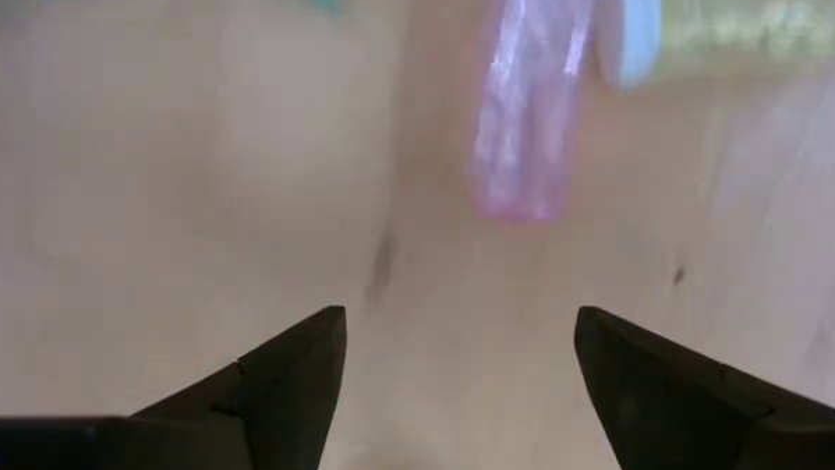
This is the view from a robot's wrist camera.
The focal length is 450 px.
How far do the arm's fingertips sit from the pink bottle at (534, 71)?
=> Approx. 7.3 cm.
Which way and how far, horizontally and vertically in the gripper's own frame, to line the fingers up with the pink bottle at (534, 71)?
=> 2.1 cm to the right, then 6.0 cm up.
